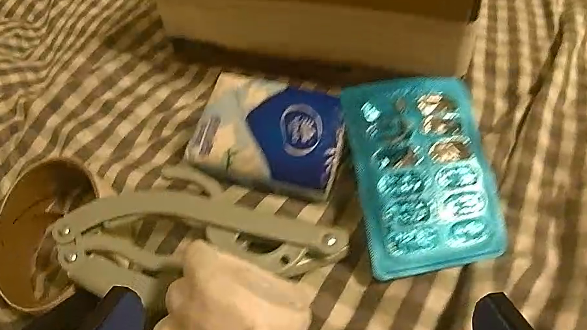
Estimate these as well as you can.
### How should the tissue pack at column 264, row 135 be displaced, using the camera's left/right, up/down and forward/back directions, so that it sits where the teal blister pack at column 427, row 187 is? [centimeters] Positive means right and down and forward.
+7.6, +2.5, -1.0

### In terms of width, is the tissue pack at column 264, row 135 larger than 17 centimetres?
Nope.

